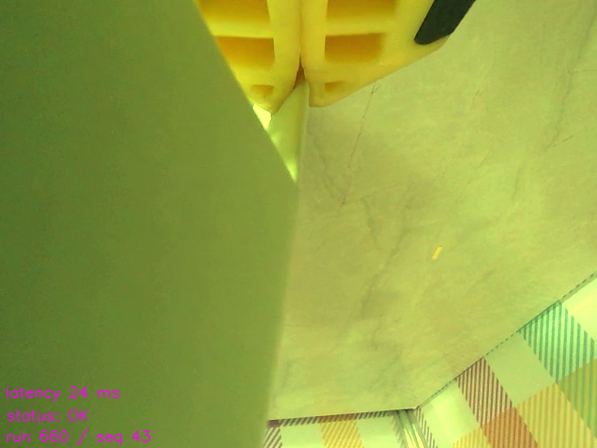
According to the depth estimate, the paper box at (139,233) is 1.8 in from the camera.
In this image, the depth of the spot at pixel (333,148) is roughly 10.5 in.
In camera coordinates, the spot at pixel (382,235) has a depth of 13.7 in.
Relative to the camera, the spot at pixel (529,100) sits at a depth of 10.7 in.
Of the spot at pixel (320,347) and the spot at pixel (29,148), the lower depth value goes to the spot at pixel (29,148).
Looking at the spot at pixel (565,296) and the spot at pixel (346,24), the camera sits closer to the spot at pixel (346,24).
